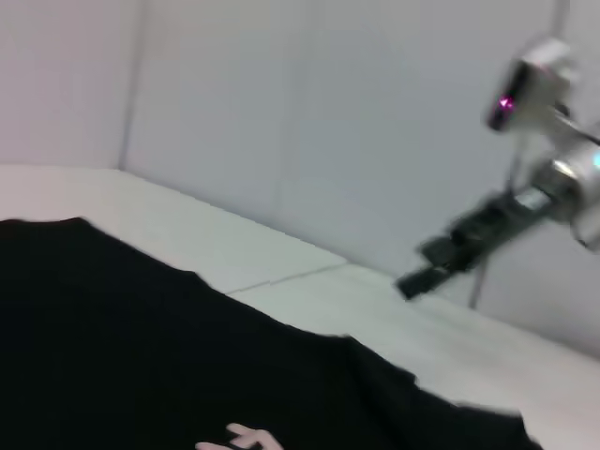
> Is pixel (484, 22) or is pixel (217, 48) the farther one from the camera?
Pixel (217, 48), I'd say.
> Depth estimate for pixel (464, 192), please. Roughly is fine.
Estimated at 0.82 m.
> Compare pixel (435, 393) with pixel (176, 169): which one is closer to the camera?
pixel (435, 393)
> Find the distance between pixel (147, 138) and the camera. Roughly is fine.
I'd say 1.12 m.
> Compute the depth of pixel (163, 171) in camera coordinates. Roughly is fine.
It's 1.10 m away.
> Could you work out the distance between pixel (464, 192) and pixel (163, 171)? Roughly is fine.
roughly 0.57 m
